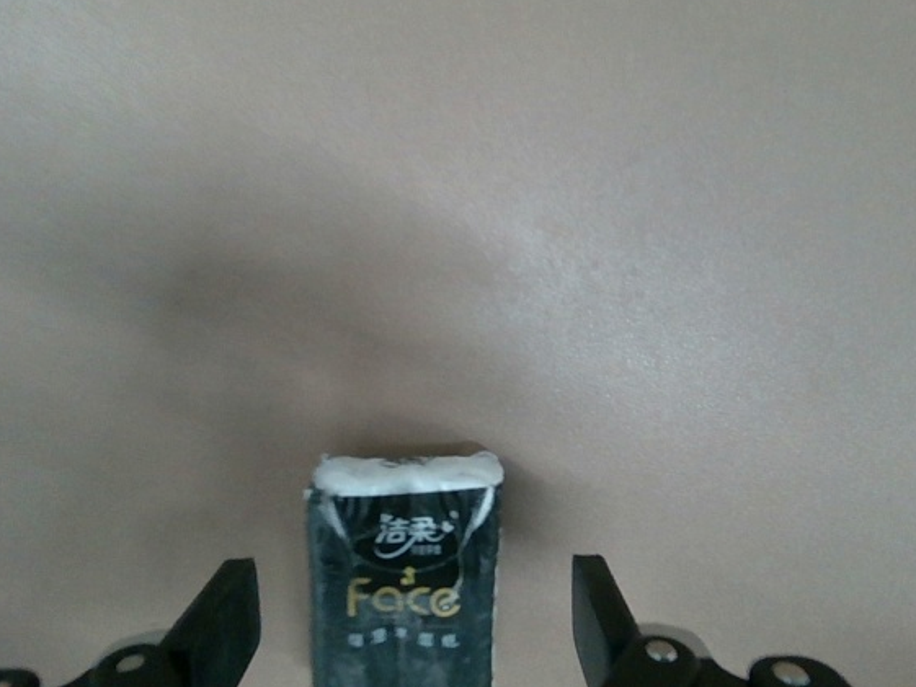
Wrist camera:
Depth to the black shiny packet, please.
A) 8 cm
B) 17 cm
Answer:
B)
